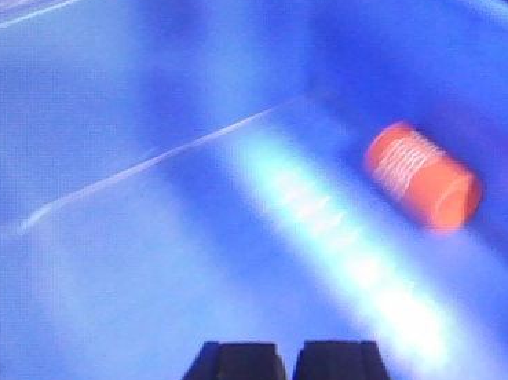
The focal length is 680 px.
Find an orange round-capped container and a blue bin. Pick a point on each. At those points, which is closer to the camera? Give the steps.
Orange round-capped container: pixel (417, 174), depth ≈ 46.2 cm
Blue bin: pixel (142, 143), depth ≈ 53.0 cm
Compare the depths: 46.2 < 53.0
Closer to the camera: orange round-capped container
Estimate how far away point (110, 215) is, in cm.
50.7
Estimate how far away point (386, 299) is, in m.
0.427
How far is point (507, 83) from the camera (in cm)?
40.6
